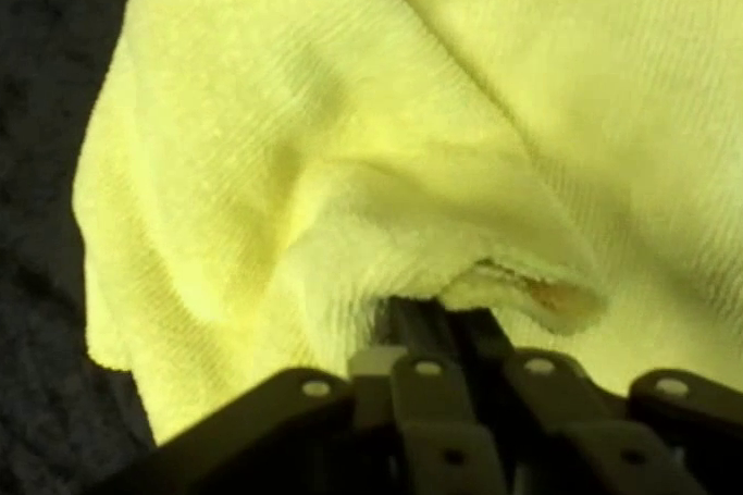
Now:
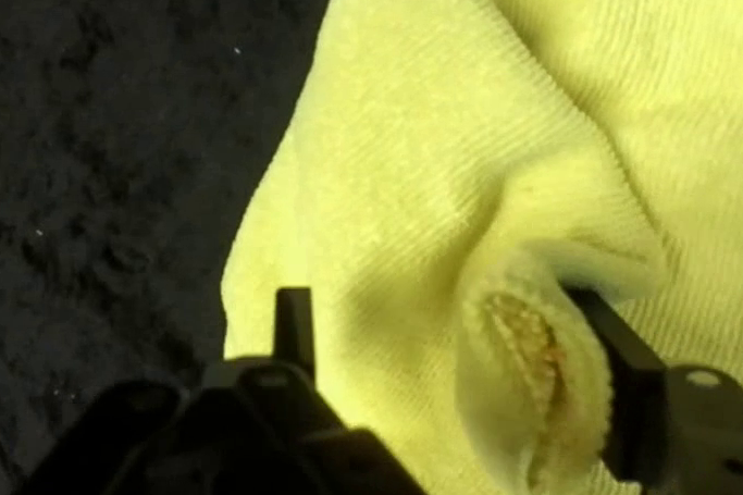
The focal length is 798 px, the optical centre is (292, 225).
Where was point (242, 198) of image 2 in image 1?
[81, 116]
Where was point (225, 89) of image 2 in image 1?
[48, 4]
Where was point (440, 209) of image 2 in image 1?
[276, 97]
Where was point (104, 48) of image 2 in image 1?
out of view
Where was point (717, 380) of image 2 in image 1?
on the gripper
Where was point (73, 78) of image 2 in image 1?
out of view
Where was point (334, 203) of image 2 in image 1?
[179, 104]
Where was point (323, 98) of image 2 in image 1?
out of view
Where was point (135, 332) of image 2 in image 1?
out of view
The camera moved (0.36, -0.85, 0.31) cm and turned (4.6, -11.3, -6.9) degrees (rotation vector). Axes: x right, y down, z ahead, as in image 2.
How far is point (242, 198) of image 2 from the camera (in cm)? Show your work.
Same point in image 1: (81, 116)
Lens distortion: small
Corrected for the turn = (81, 116) rotated by (-4.6, 11.3, 6.9) degrees = (254, 169)
Shift in y = 169 - 198 = -29 px
Pixels from centre = 169 - 225 = -56 px
Depth = (focal length * move down - pixels from centre * move ahead) / shift = (798 * (-0.85) - (-56) * 0.31) / (-29) = (-678.3 - (-17.36)) / (-29) = -660.94 / (-29) = 22.8 cm
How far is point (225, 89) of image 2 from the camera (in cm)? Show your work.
Same point in image 1: (48, 4)
Lens distortion: small
Corrected for the turn = (48, 4) rotated by (-4.6, 11.3, 6.9) degrees = (238, 61)
Shift in y = 61 - 89 = -28 px
Pixels from centre = 61 - 225 = -164 px
Depth = (focal length * move down - pixels from centre * move ahead) / shift = (798 * (-0.85) - (-164) * 0.31) / (-28) = (-678.3 - (-50.84)) / (-28) = -627.46 / (-28) = 22.4 cm
